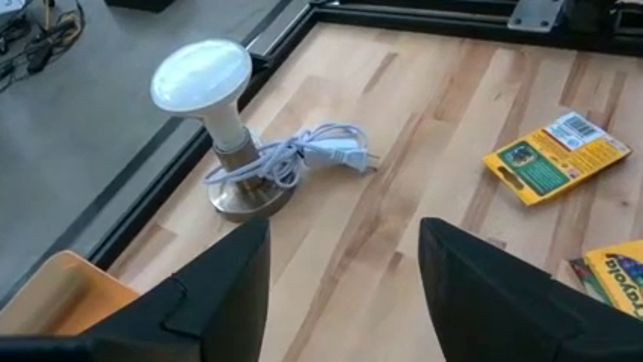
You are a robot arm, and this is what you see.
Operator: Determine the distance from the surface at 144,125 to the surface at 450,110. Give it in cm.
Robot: approx 187.7 cm
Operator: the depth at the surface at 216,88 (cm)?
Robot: The surface at 216,88 sits about 41.4 cm away.
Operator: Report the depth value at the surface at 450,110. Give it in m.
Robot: 0.559 m or so.
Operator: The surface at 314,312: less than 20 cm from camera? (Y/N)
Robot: N
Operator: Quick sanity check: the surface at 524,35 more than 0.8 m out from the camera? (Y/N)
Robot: N
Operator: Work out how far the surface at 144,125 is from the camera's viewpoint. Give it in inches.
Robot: That's 85.4 in.
